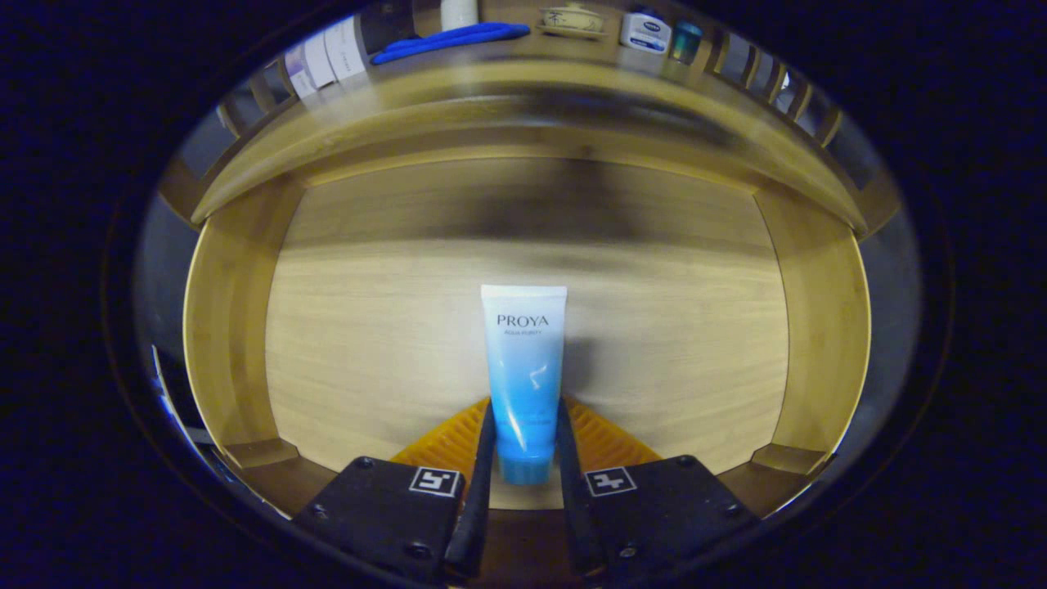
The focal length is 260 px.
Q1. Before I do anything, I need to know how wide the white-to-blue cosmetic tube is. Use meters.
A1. About 0.031 m

